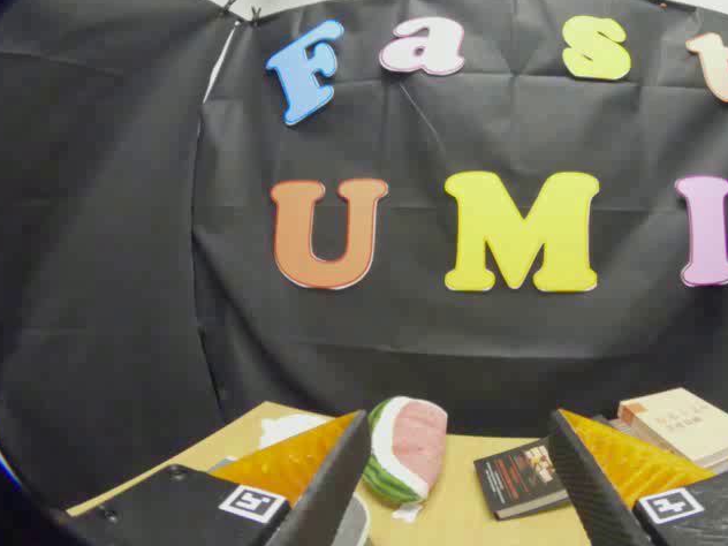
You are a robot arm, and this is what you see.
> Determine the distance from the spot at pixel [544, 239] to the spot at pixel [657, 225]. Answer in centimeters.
28.4
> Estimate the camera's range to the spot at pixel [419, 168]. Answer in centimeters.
87.1
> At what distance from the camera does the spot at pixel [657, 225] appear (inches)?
25.5
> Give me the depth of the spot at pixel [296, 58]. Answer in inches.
39.2
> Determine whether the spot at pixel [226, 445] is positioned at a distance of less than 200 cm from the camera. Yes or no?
yes
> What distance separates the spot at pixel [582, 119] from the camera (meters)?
0.707
